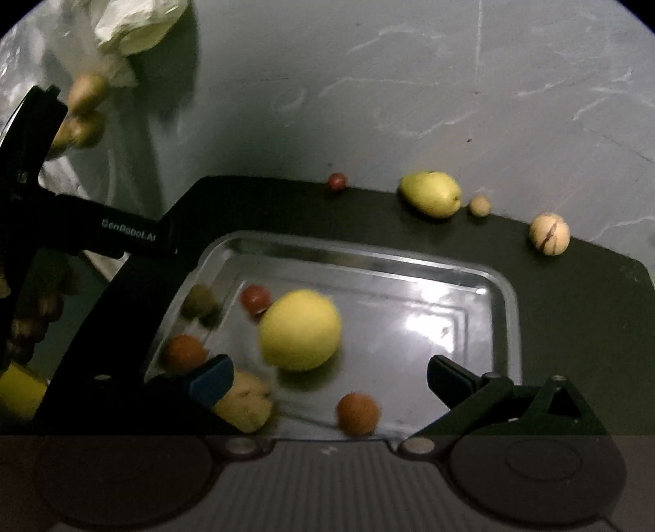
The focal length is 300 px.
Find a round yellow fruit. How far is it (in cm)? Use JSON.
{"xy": [301, 325], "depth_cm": 19.7}
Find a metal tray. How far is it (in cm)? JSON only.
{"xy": [405, 307], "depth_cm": 25.6}
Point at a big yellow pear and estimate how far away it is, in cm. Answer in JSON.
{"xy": [433, 192], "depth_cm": 28.3}
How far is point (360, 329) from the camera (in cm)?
24.7
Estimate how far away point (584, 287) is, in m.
0.247
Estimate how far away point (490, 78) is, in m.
0.207
